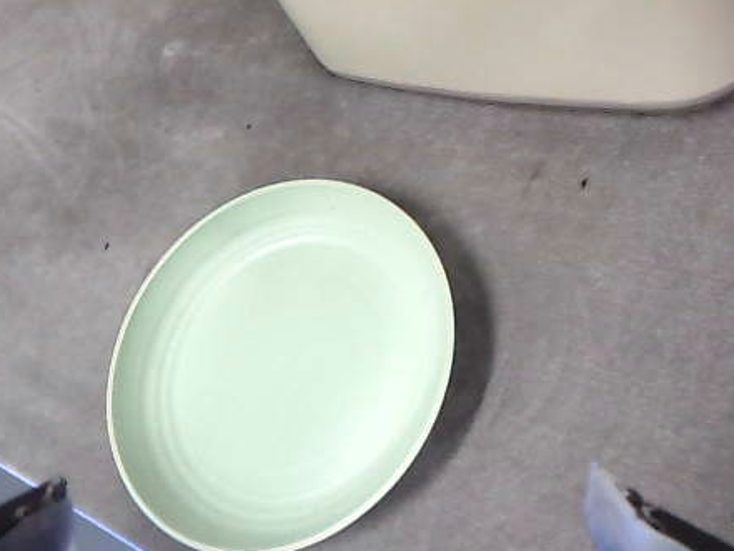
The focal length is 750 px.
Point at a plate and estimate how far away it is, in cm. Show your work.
Position in the image: (285, 347)
Opposite edges: (169, 534), (390, 203)
Apparent span = √((390 − 169)² + (534 − 203)²) = 398 px
Actual span ≈ 19.7 cm
Distance from the camera = focal length × actual span / apparent span = 750 × 19.7 / 398 = 37.1 cm
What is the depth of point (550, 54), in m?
0.33
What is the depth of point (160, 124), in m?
0.51
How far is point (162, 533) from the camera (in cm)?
40.1
